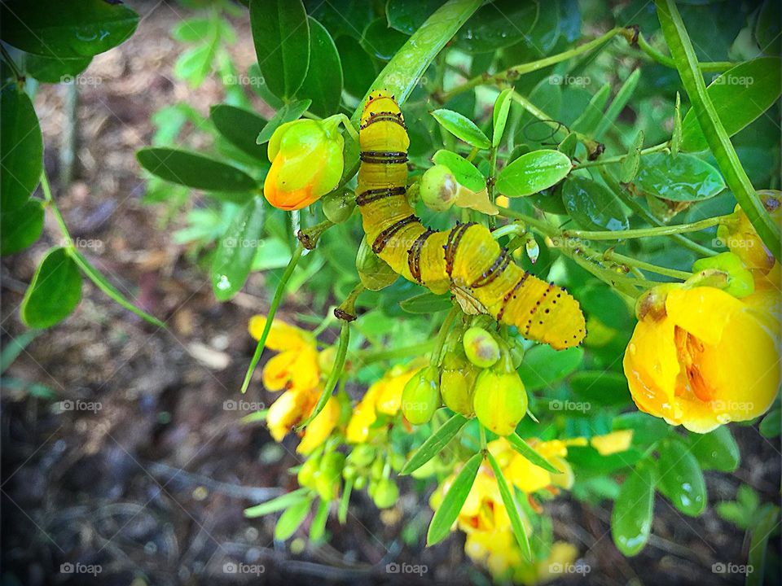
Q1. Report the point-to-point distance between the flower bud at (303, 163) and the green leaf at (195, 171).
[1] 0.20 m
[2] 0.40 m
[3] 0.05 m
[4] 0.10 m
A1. [3]

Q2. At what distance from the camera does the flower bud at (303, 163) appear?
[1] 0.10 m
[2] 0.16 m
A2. [1]

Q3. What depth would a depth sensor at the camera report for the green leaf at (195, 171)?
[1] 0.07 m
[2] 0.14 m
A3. [2]

